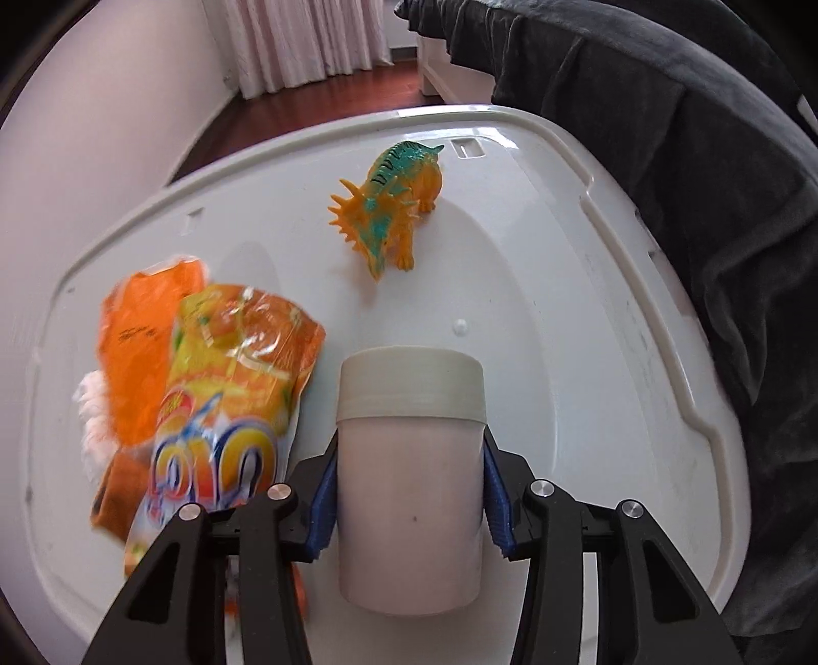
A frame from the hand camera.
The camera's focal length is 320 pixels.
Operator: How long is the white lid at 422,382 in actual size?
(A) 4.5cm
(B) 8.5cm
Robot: A
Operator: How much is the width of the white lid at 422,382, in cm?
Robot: 2.0cm
